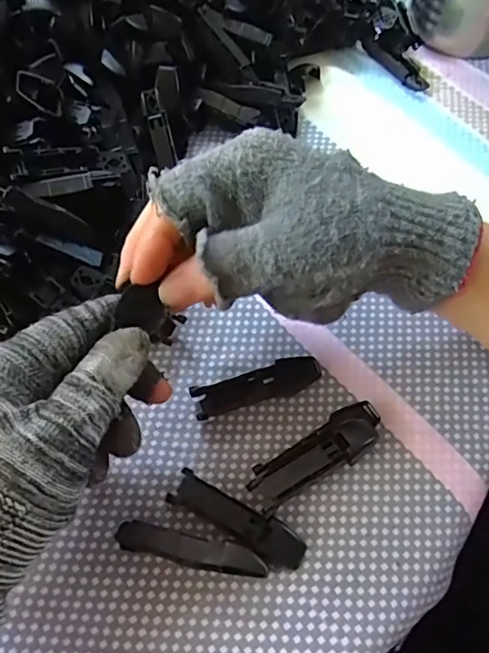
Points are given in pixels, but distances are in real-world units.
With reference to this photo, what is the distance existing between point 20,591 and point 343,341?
203mm

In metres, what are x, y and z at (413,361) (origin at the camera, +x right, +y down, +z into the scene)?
(0.095, 0.020, 0.284)

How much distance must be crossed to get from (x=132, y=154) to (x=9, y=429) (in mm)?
208

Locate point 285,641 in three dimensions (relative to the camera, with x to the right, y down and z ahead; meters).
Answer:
(0.018, 0.140, 0.225)

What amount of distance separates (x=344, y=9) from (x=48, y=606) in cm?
43.2

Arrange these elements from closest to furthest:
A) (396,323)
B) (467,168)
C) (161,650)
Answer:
1. (161,650)
2. (396,323)
3. (467,168)

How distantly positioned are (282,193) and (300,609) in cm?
18.3

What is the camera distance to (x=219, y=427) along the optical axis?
268 millimetres

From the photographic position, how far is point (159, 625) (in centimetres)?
22.8

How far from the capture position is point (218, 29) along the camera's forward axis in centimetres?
34.6

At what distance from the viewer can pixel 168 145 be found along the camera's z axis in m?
0.321

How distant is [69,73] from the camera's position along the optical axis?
12.00 inches

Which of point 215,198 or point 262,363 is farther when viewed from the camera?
point 262,363

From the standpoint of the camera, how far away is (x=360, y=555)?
0.241m

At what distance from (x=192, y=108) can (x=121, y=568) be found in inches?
11.22

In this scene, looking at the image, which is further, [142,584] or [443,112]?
[443,112]

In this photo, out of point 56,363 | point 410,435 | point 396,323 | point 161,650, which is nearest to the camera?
point 56,363

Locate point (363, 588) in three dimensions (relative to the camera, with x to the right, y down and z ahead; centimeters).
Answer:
(5.5, 12.1, 23.5)

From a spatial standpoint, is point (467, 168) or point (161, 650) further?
point (467, 168)

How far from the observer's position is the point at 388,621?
0.756 feet

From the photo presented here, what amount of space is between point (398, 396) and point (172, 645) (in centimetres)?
16.3

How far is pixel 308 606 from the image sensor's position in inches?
9.11

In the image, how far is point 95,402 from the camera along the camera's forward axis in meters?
0.185
